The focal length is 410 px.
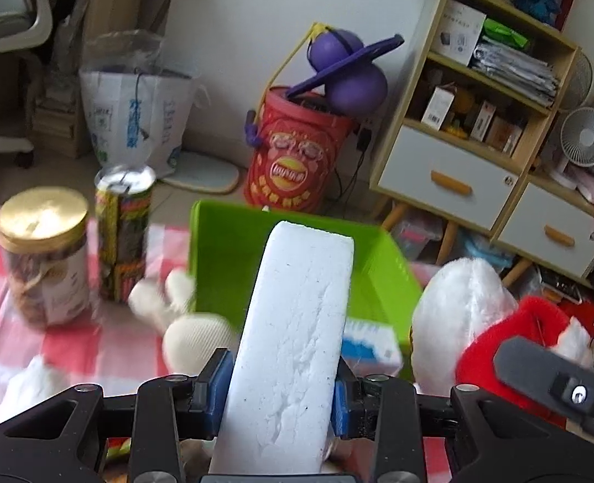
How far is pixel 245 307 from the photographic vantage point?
0.426m

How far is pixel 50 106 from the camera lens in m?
1.130

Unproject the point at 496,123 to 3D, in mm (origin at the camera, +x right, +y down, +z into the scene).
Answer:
(579, -346, 1066)

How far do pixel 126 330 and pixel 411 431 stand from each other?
342 millimetres

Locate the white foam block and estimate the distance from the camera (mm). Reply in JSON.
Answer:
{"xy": [291, 351], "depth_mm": 113}

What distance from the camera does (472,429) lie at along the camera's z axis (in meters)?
0.072

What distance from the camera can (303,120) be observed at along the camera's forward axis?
106.4 centimetres

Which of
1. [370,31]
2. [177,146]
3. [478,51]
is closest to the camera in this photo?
[478,51]

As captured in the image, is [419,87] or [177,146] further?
[177,146]

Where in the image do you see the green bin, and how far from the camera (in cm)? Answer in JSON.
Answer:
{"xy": [219, 245], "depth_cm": 48.8}

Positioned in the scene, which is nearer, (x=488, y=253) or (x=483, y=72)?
(x=483, y=72)

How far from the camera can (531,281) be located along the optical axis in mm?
1193

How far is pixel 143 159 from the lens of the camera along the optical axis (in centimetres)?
112.9

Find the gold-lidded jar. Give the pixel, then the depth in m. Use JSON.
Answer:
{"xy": [45, 256], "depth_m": 0.284}

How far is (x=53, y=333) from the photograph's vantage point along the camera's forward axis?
325 millimetres

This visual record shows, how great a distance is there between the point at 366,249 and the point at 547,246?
853 millimetres

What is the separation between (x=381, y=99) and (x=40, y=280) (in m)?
0.961

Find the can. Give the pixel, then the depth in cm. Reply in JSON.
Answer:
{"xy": [123, 233], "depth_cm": 34.0}

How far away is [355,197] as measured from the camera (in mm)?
1345

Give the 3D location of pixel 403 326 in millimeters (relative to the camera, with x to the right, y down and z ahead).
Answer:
(120, 94, 447)

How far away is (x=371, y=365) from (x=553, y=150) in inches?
48.73

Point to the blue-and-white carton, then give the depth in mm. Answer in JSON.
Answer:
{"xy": [371, 344], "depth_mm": 287}
